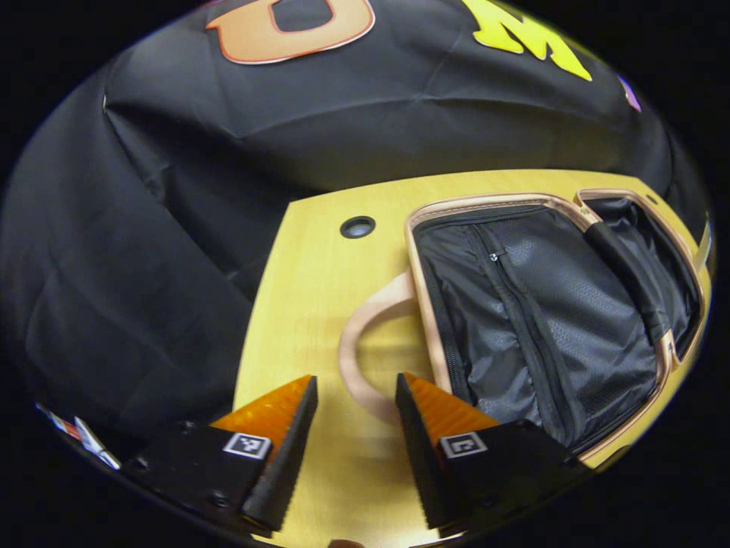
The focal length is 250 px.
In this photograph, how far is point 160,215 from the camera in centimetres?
32.0

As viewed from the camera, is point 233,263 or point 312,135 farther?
point 233,263

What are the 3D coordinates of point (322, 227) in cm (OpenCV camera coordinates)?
(-6.4, -7.9, 34.9)

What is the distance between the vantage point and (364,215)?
0.350 m

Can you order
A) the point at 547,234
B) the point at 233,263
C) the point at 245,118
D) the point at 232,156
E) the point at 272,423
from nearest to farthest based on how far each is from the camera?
the point at 272,423 → the point at 547,234 → the point at 245,118 → the point at 232,156 → the point at 233,263

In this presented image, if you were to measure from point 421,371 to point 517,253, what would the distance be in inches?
6.00

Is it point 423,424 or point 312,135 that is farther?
point 312,135

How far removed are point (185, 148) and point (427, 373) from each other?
0.524 m

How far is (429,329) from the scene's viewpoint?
0.158 m

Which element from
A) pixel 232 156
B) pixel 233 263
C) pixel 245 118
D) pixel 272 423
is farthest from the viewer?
pixel 233 263

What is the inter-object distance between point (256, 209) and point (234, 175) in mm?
94

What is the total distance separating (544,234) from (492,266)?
0.295 feet

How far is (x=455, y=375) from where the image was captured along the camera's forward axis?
5.42 inches

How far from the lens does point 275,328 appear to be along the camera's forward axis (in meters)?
0.241

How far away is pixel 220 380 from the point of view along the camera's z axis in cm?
44.2

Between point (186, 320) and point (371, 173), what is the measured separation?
19.19 inches

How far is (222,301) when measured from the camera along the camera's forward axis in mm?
460

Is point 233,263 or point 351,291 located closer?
point 351,291

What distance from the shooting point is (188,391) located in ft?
1.204

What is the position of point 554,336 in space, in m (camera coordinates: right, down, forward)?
(0.149, 0.054, 0.140)

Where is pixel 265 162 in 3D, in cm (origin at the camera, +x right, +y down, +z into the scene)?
(-17.2, -22.0, 35.1)

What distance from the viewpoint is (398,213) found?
337mm

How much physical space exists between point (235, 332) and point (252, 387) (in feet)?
1.138
